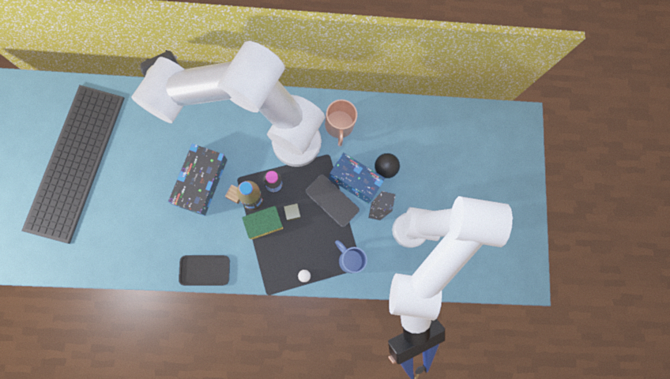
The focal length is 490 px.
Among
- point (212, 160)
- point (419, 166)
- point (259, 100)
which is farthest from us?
point (419, 166)

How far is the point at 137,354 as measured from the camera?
2.029 meters

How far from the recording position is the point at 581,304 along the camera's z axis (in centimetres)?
219.4

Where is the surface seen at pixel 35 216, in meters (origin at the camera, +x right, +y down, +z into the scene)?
(-0.805, 0.073, 1.323)

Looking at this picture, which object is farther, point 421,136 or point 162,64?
point 421,136

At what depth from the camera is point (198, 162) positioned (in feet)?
4.360

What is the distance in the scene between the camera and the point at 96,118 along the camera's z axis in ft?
4.538

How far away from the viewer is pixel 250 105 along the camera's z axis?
1.086 metres

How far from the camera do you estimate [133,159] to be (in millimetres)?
1383

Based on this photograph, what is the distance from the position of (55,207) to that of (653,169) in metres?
2.489

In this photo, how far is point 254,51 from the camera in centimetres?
105.2

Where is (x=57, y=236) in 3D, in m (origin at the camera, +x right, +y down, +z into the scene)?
(-0.743, 0.126, 1.315)

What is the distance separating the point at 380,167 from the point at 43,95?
98.1 cm

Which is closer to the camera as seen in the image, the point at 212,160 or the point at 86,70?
the point at 212,160

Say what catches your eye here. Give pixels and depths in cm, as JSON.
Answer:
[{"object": "sponge", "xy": [261, 223], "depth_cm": 133.5}, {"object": "box", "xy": [197, 179], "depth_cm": 132.0}, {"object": "mug", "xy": [340, 118], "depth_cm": 144.3}]

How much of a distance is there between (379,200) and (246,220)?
37.1cm

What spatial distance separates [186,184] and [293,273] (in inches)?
14.82

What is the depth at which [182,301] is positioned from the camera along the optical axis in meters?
2.080
